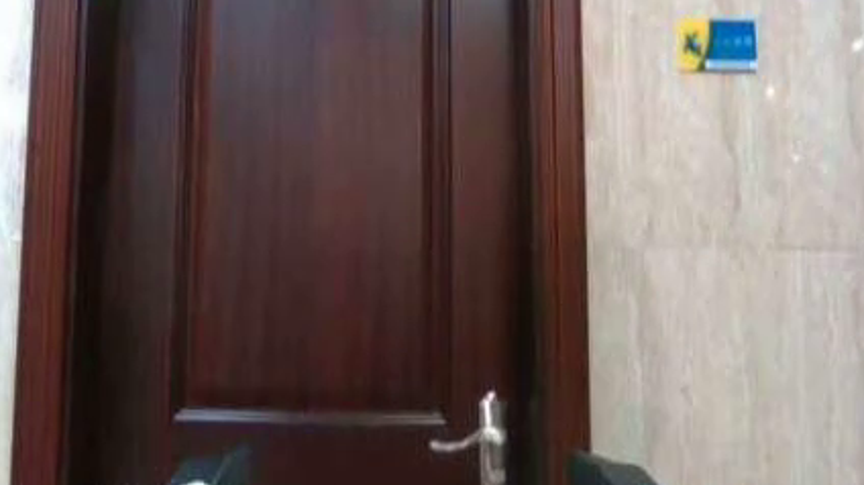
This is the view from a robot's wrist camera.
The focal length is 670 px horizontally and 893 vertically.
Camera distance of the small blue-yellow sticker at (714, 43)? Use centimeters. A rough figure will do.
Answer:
101 cm
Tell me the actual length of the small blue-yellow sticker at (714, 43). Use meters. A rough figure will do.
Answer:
0.12 m
